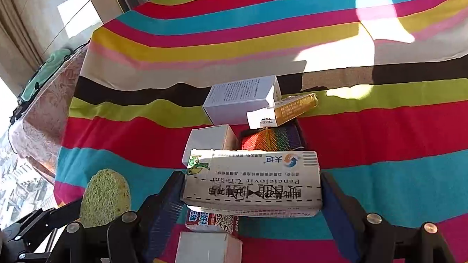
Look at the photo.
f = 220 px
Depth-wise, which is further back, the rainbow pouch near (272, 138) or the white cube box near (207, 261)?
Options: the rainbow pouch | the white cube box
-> the rainbow pouch
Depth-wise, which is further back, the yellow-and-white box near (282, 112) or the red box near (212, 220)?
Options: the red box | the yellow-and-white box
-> the yellow-and-white box
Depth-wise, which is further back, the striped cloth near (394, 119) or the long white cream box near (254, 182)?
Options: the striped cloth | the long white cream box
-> the striped cloth
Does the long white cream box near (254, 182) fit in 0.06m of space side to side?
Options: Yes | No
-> Yes
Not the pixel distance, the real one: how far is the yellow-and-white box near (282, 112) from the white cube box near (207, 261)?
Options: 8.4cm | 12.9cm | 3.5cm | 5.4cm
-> 12.9cm
